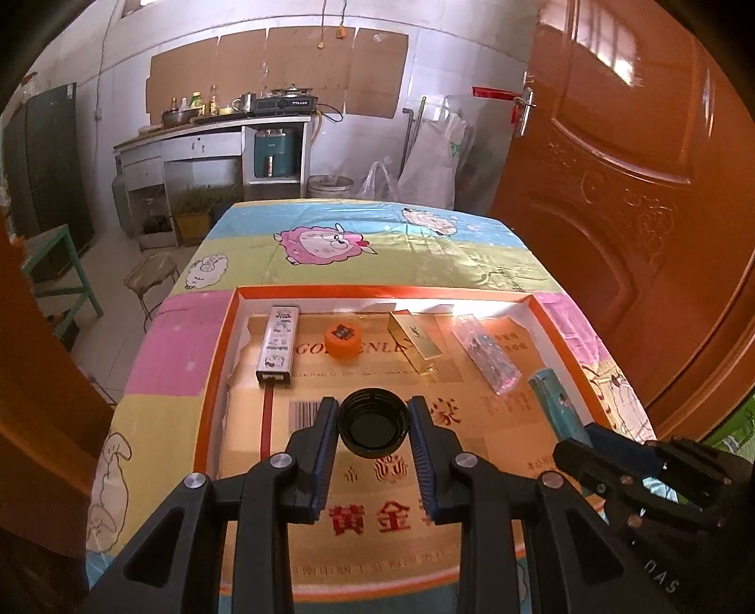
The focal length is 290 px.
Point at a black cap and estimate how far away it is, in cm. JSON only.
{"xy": [373, 418], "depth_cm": 12.3}
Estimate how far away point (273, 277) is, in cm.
30.0
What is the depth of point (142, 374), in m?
0.184
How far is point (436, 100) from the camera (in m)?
1.475
